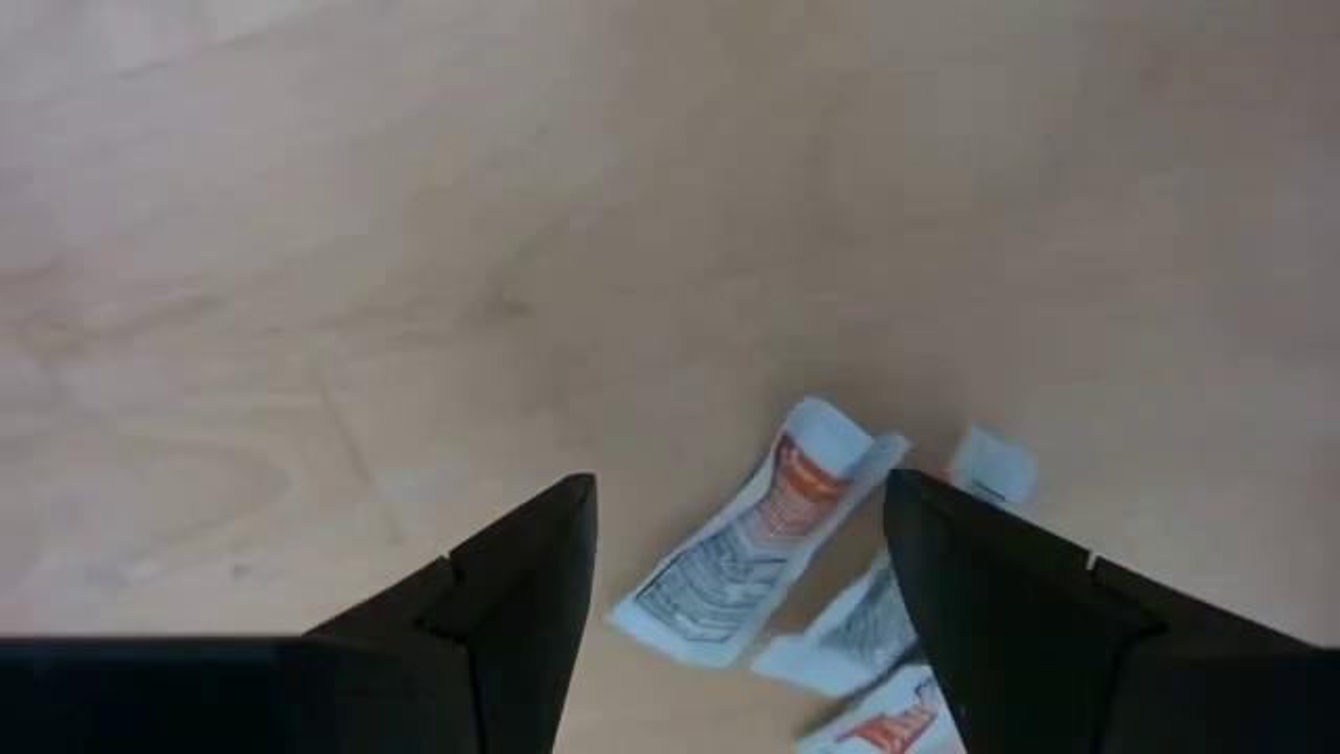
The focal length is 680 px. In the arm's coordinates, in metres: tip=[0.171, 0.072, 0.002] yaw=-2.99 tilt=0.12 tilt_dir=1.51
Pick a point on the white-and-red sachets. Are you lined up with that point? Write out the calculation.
White-and-red sachets: pixel (738, 556)
Going straight down, the gripper lands at: (735, 461)
Gap right in the image ≈ 0.001 m
Gap up in the image ≈ -0.020 m
Image right, in the arm's axes = (cos(yaw), sin(yaw)) = (cos(-2.99), sin(-2.99)) = (-0.989, -0.151)
Image up, in the arm's axes = (-sin(yaw), cos(yaw)) = (0.151, -0.989)
Move = gap right * image right + gap up * image up = 0.001 * (-0.989, -0.151) + (-0.020) * (0.151, -0.989) = (-0.004, 0.020) m
Target = tip + move = (0.171, 0.072) + (-0.004, 0.020) = (0.167, 0.092) m
Length of the move = sqrt((-0.004)^2 + 0.020^2) = 0.02040 m
Lined up (within 0.02 m)? 0.02040 >= 0.02, so no
